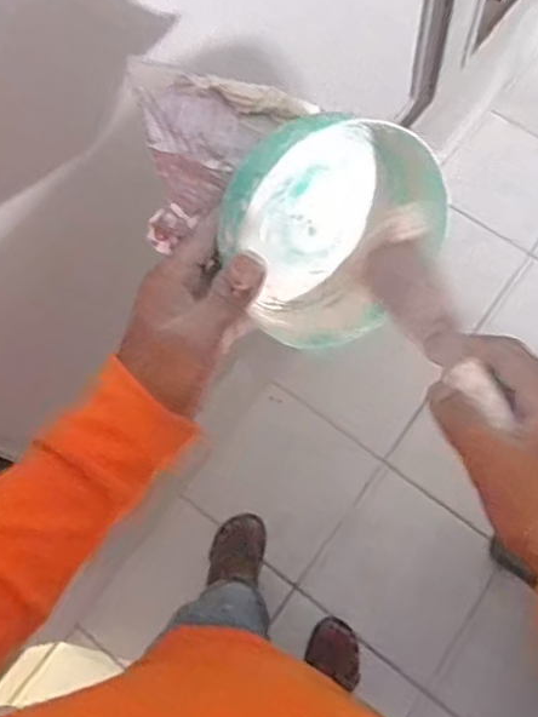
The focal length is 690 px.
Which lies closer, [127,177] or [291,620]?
[127,177]

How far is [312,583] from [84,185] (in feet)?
3.47

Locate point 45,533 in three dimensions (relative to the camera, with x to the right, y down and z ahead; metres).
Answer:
(-0.127, 0.099, 0.420)

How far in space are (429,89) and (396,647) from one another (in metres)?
1.04

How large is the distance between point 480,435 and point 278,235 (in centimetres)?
18.8

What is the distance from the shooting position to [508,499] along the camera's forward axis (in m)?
0.33

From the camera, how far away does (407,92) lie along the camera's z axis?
3.589 feet

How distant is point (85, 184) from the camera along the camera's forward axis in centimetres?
58.5

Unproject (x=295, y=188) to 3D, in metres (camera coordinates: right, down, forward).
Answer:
(0.017, -0.108, 0.434)

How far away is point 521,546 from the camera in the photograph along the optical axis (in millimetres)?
327

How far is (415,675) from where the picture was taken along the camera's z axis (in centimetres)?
132.0

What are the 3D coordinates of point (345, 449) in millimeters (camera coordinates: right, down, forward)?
(165, 190, 1465)

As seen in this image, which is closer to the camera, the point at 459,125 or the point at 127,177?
the point at 127,177

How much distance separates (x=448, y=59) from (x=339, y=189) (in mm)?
884

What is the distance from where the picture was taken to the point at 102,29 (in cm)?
49.9

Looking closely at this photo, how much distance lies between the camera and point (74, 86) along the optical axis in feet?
1.70

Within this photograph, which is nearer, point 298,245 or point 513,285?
point 298,245

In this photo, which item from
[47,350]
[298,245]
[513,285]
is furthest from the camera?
[513,285]

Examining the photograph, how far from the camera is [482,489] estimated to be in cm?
33.7

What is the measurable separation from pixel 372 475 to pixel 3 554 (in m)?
1.10

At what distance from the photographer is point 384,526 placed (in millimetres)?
1422

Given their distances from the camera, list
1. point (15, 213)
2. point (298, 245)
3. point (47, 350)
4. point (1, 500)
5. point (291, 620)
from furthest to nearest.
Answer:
point (291, 620) → point (47, 350) → point (15, 213) → point (298, 245) → point (1, 500)

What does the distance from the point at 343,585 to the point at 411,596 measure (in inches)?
5.43
